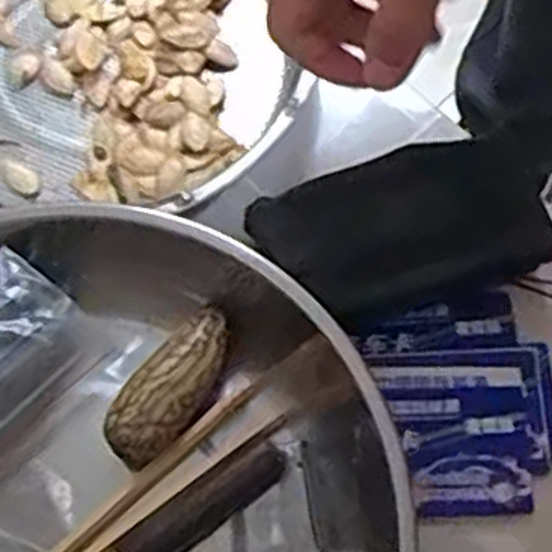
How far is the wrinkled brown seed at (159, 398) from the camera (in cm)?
36.6
